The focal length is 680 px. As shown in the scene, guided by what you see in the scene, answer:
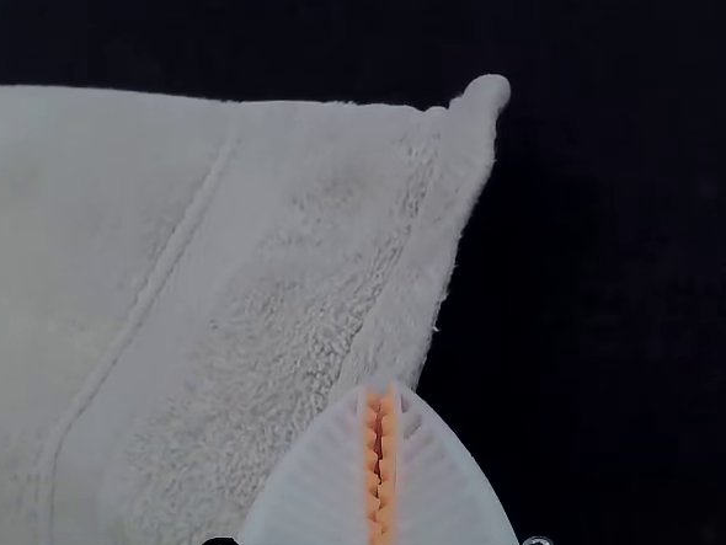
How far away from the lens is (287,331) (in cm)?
17.1

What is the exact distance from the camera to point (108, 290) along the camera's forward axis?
0.649 ft

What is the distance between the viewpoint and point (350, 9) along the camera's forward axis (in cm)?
23.3

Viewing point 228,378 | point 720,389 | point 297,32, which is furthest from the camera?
point 297,32

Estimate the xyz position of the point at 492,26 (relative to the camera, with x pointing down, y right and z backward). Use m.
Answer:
(-0.082, 0.043, -0.209)

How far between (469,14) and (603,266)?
0.11 m

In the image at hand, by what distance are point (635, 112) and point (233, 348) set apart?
0.427 feet

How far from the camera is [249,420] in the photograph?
0.529 ft

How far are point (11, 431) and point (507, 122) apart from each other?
17.7 cm

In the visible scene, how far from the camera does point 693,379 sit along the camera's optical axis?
0.14m

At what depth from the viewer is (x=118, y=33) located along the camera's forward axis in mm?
272

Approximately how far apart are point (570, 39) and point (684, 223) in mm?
77

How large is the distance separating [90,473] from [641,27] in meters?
0.22

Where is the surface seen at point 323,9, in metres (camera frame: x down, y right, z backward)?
(-0.099, -0.015, -0.237)

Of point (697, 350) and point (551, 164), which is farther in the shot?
point (551, 164)

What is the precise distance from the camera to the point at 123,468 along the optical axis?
16.3 cm

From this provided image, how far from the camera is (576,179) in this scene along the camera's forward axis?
0.17 metres

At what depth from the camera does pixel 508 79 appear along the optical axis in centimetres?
19.4

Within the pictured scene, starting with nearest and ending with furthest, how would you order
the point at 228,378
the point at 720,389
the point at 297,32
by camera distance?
the point at 720,389 < the point at 228,378 < the point at 297,32

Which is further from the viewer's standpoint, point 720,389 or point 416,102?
point 416,102

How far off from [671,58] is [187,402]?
0.577 ft

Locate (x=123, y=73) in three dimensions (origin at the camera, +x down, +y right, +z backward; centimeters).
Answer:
(-8.3, -9.9, -25.3)

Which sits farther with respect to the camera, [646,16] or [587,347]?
[646,16]
